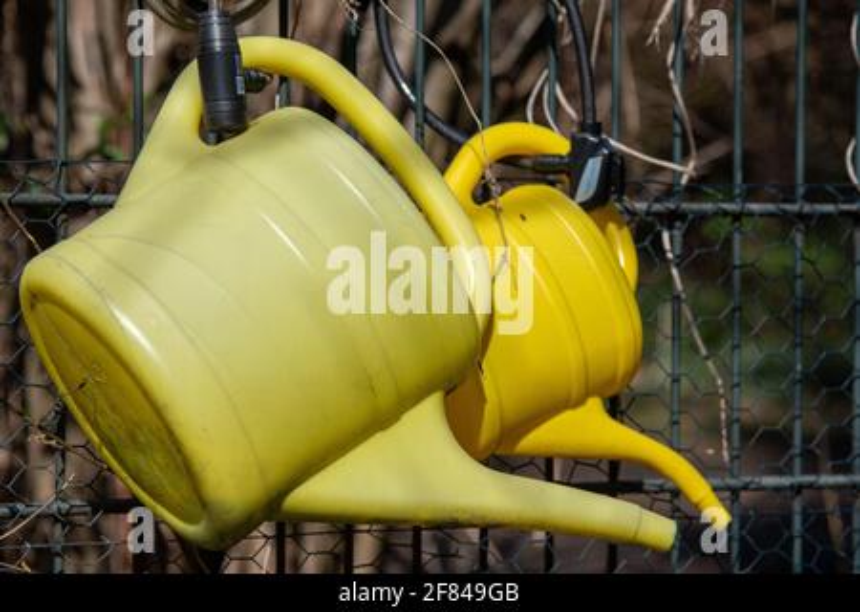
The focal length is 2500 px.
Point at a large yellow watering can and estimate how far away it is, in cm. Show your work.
Pixel: (268, 337)
Edge pixels: (125, 194), (669, 544)
Size in pixels = √((669 - 125)² + (544 - 194)²) = 647 px
Physical size ≈ 43.2 cm
Distance from the camera = focal length · physical size / size in pixels = 2500 · 43.2 / 647 = 166.9 cm
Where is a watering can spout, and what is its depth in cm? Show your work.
Pixel: (457, 488)
Edge pixels: (312, 477), (671, 523)
Size in pixels = √((671 - 312)² + (523 - 477)²) = 362 px
Physical size ≈ 24.8 cm
Distance from the camera = focal length · physical size / size in pixels = 2500 · 24.8 / 362 = 171.3 cm
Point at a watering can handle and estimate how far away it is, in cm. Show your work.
Pixel: (364, 125)
Edge pixels: (188, 67), (486, 259)
Size in pixels = √((486 - 188)² + (259 - 67)²) = 354 px
Physical size ≈ 25.1 cm
Distance from the camera = focal length · physical size / size in pixels = 2500 · 25.1 / 354 = 177.3 cm
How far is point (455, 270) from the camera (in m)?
1.749
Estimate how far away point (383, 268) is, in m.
1.685
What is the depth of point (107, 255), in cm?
163.7
